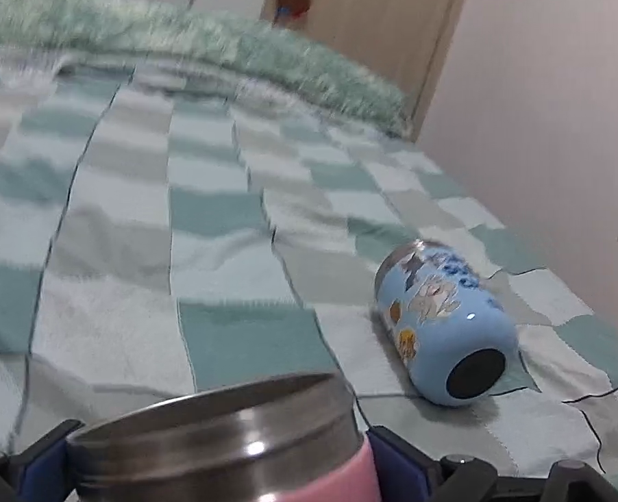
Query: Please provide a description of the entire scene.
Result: The photo shows a bed or similar surface covered with a checked fabric in green, white and grey, with a plain pale wall on the right. A light-blue container with a decorative pattern lies on its side on the fabric, while a pink container with a metallic rim is in the foreground between dark gripper parts. A pale green, textured item lies across the far end, with a wooden panel behind it.
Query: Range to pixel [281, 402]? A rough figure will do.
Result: approx. 0.10 meters
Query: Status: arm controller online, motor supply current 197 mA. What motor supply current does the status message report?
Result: The reported motor supply current is 197 mA.
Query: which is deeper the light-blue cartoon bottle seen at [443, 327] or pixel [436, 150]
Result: pixel [436, 150]
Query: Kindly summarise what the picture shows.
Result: The picture shows a pink container with a metallic rim held at a gripper, and a decorated light-blue container lying on a checked cloth.
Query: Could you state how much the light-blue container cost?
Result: The price of the container cannot be determined from the photo.
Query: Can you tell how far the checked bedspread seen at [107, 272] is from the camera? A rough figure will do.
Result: approx. 0.34 meters
